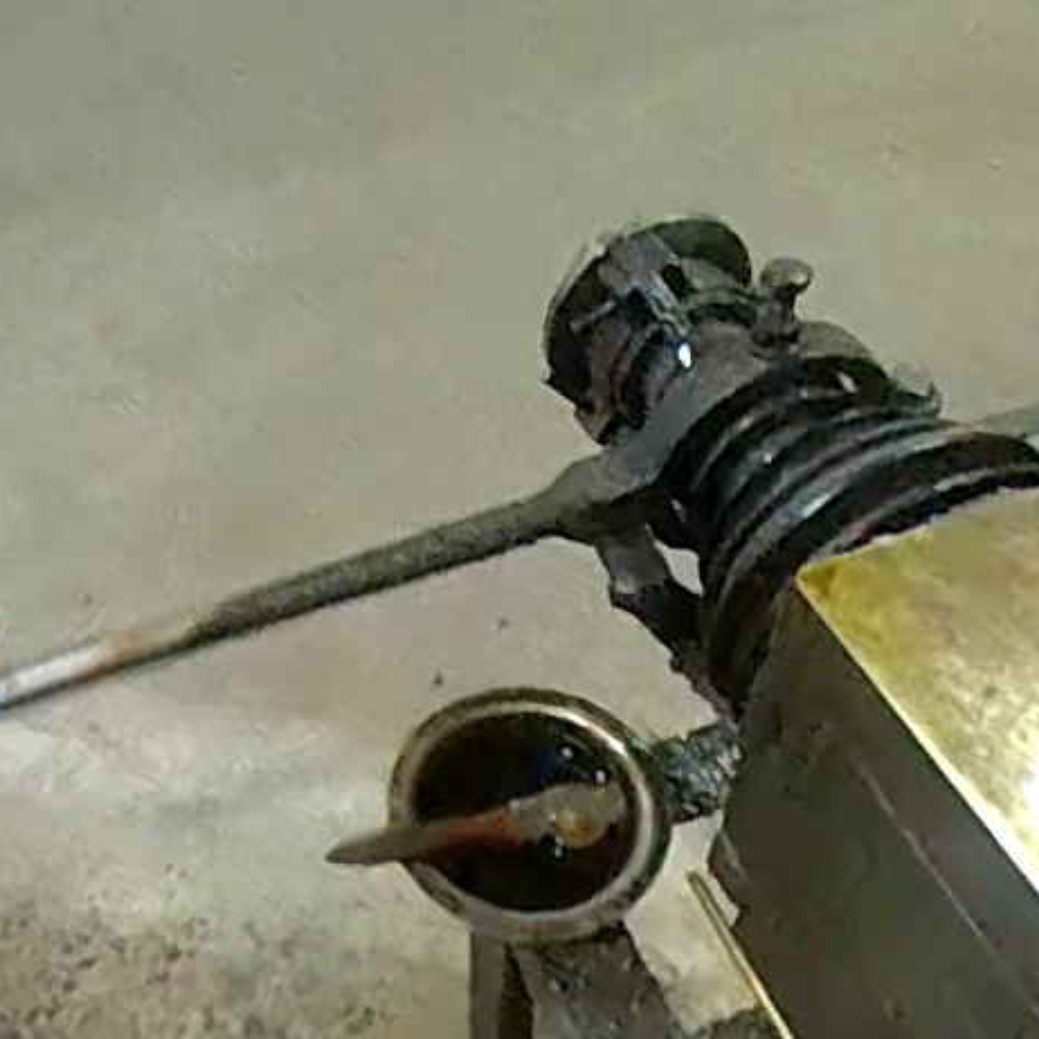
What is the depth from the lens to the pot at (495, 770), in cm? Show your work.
Opposite edges: (386, 813), (669, 811)
True size across the view ≈ 14.1 cm
Apparent size = sqrt((669 - 386)^2 + (813 - 811)^2) = 283 px
Focal length ≈ 1270 px
Depth = focal length * true size / apparent size = 1270 * 14.1 / 283 = 63.3 cm
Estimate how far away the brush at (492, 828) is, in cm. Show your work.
Opposite edges: (340, 841), (626, 815)
True size across the view ≈ 13.9 cm
Apparent size = sqrt((626 - 340)^2 + (841 - 815)^2) = 287 px
Depth = focal length * true size / apparent size = 1270 * 13.9 / 287 = 61.5 cm
